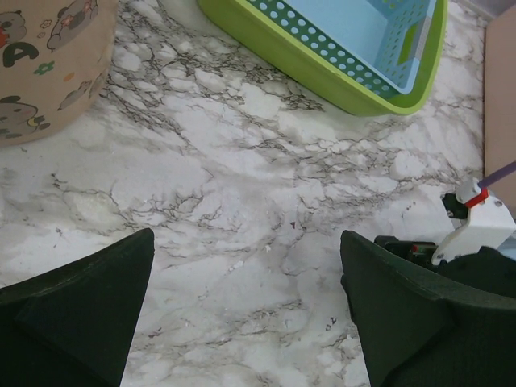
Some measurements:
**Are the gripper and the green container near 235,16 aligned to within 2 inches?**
Yes

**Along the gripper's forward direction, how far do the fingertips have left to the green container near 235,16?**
Still 29.5 centimetres.

